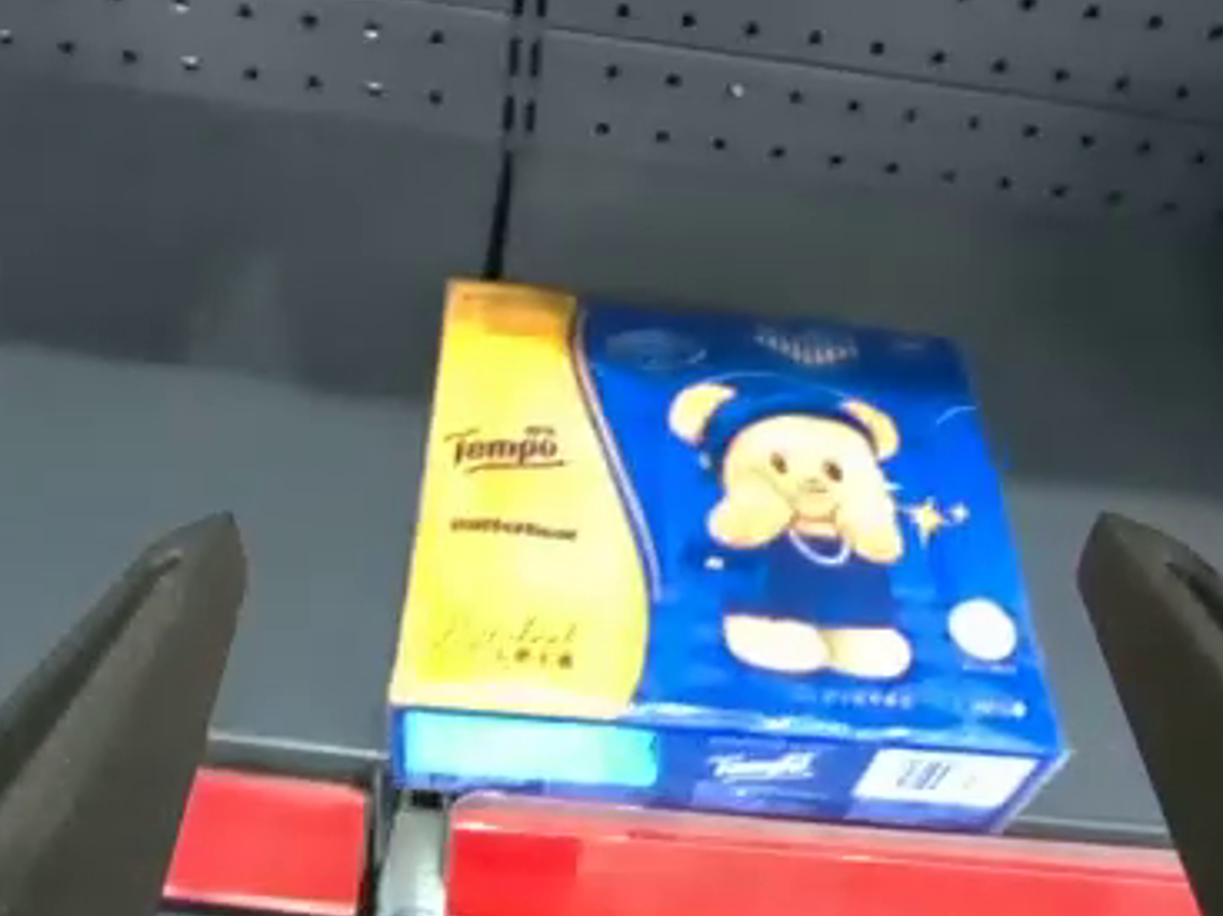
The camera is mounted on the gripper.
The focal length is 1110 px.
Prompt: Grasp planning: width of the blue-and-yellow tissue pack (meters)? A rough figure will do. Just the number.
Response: 0.15

